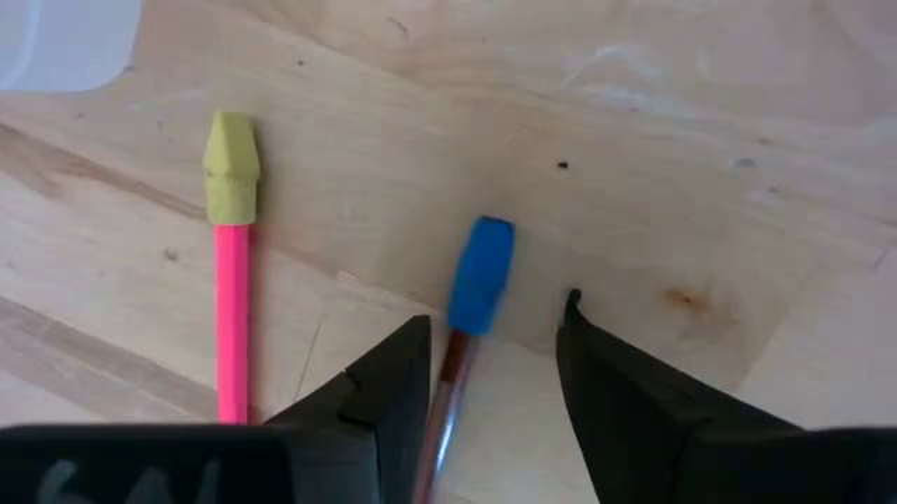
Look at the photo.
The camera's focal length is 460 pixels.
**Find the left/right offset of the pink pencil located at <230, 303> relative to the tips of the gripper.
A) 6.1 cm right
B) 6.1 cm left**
B) 6.1 cm left

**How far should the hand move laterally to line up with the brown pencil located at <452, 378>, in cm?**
1.0 cm left

